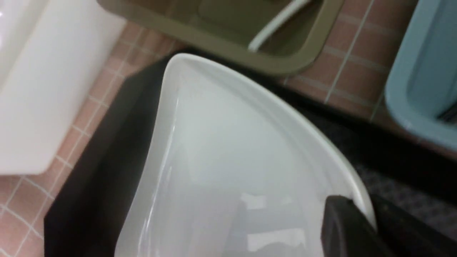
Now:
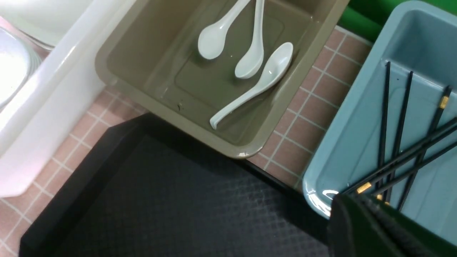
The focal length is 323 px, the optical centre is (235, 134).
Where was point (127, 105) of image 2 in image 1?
[147, 52]
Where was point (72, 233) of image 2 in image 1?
[100, 207]
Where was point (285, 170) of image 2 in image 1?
[353, 101]
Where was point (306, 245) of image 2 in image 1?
[398, 193]
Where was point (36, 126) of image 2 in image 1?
[40, 82]
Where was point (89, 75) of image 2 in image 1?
[95, 17]
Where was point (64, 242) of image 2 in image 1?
[92, 218]
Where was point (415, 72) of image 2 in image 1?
out of view
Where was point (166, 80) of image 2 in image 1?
[189, 18]
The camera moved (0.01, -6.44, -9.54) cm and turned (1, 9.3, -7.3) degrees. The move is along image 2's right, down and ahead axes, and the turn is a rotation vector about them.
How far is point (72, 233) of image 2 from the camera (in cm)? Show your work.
Match in image 1: (100, 207)
Lens distortion: small
Without the rotation = (100, 207) rotated by (-1, -9.3, 7.3) degrees = (23, 197)
Disparity in x = 23 - 72 = -49 px
Pixels from centre = 23 - 235 = -212 px
Depth = (focal length * move right - pixels from centre * move ahead) / disparity = (323 * 0.01 - (-212) * (-9.54)) / (-49) = (3.23 - 2022.48) / (-49) = -2019.25 / (-49) = 41.2 cm
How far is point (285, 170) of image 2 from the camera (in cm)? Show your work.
Match in image 1: (353, 101)
Lens distortion: small
Without the rotation = (353, 101) rotated by (-1, -9.3, 7.3) degrees = (299, 119)
Disparity in y = 119 - 170 = -51 px
Pixels from centre = 119 - 134 = -15 px
Depth = (focal length * move down - pixels from centre * move ahead) / disparity = (323 * (-6.44) - (-15) * (-9.54)) / (-51) = (-2080.12 - 143.1) / (-51) = -2223.22 / (-51) = 43.6 cm
